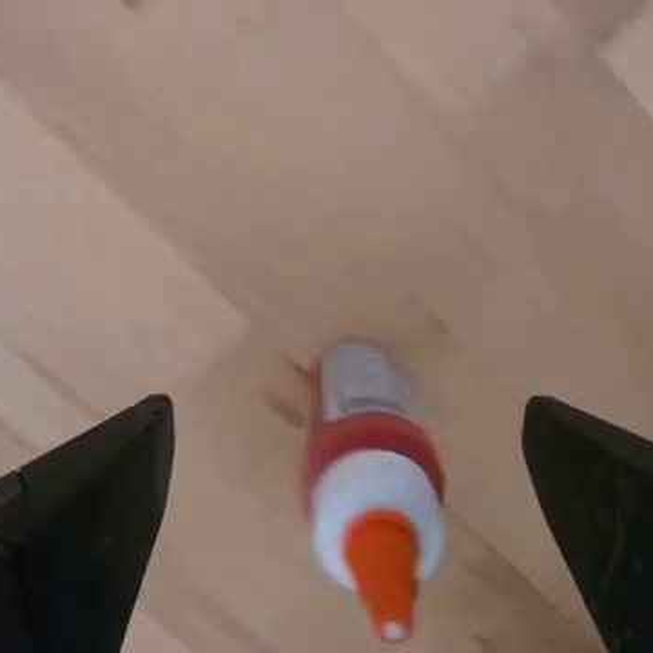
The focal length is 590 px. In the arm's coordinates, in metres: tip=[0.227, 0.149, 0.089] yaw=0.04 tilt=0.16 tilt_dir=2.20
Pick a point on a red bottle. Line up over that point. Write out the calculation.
Red bottle: pixel (361, 476)
Going straight down, the gripper lands at: (364, 316)
Gap right in the image ≈ 0.000 m
Gap up in the image ≈ -0.020 m
Image right, in the arm's axes = (cos(yaw), sin(yaw)) = (cos(0.04), sin(0.04)) = (0.999, 0.040)
Image up, in the arm's axes = (-sin(yaw), cos(yaw)) = (-0.040, 0.999)
Move = gap right × image right + gap up × image up = 0.000 × (0.999, 0.040) + (-0.020) × (-0.040, 0.999) = (0.001, -0.020) m
Target = tip + move = (0.227, 0.149) + (0.001, -0.020) = (0.228, 0.129) m
Distance to move = √(0.001² + (-0.020)²) = 0.02002 m
Lined up to begin with (within 0.02 m)? 0.02002 ≥ 0.02, so no
